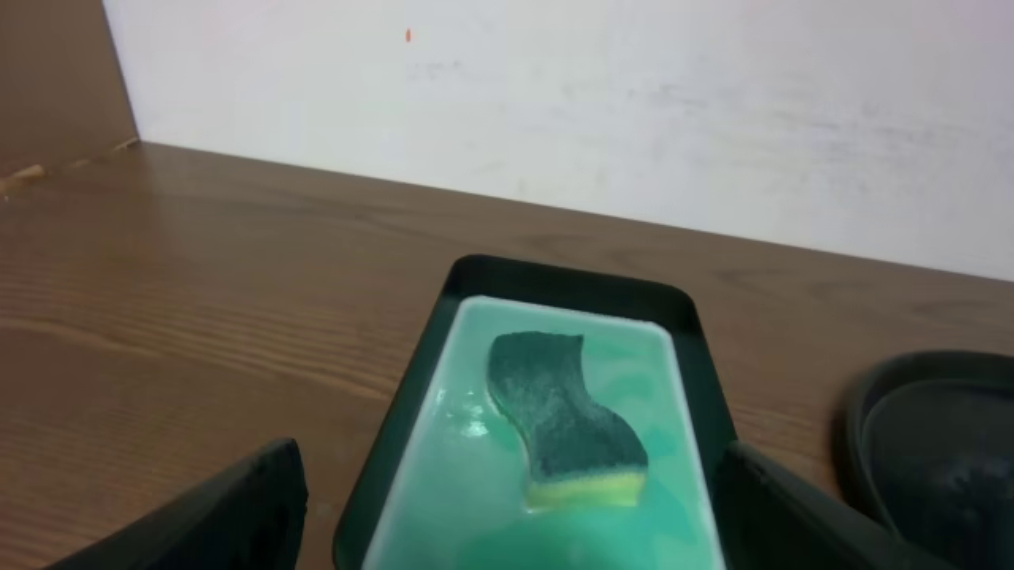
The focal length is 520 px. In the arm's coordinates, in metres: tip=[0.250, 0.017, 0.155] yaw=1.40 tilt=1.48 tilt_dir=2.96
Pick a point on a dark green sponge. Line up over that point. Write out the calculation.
Dark green sponge: at (587, 450)
Where the gripper would land: below the image
Error right in the image ≈ 0.056 m
Error up in the image ≈ 0.120 m
Image right, in the arm's axes = (cos(yaw), sin(yaw)) = (cos(1.40), sin(1.40)) = (0.170, 0.985)
Image up, in the arm's axes = (-sin(yaw), cos(yaw)) = (-0.985, 0.170)
Move = error right · image right + error up · image up = 0.056 · (0.170, 0.985) + 0.120 · (-0.985, 0.170) = (-0.109, 0.076) m
Goal = tip + move = (0.250, 0.017) + (-0.109, 0.076) = (0.141, 0.093) m
Length of the move = √((-0.109)² + 0.076²) = 0.133 m
Lined up before the move (within 0.02 m)? 0.133 ≥ 0.02, so no
